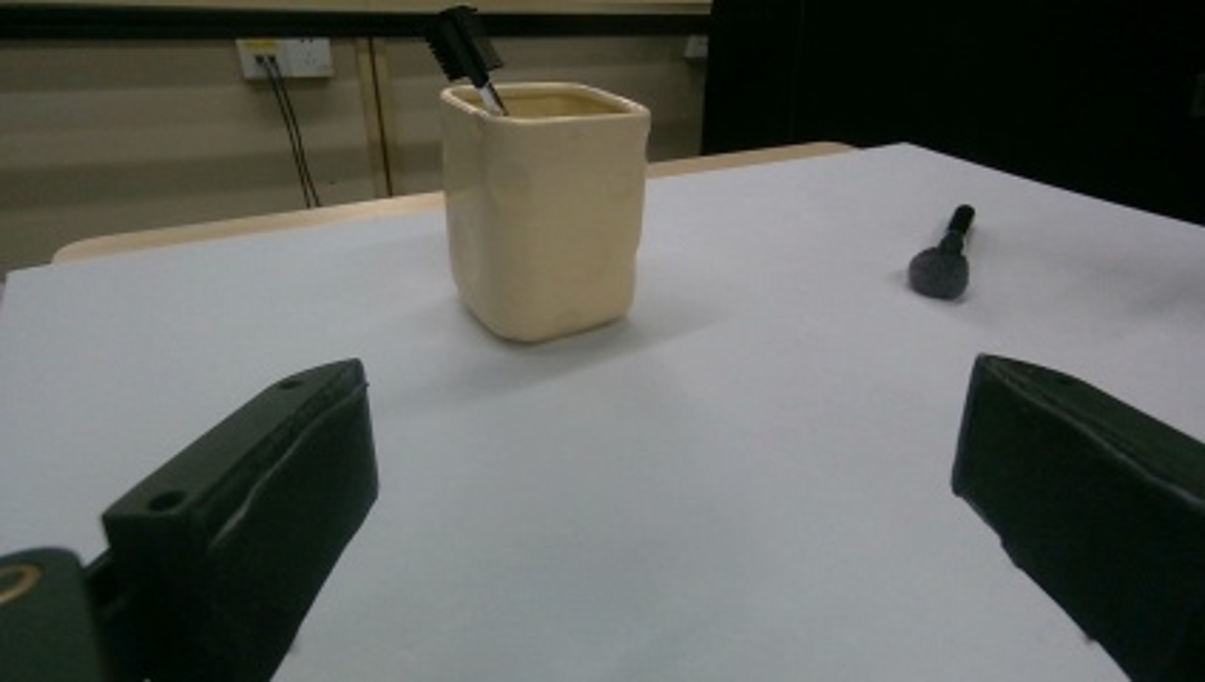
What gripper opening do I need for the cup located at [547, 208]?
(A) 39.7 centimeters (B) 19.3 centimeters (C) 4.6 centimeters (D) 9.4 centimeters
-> D
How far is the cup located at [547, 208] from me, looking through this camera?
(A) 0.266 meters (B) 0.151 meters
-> A
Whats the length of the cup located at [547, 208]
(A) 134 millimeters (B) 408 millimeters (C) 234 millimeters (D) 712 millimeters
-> A
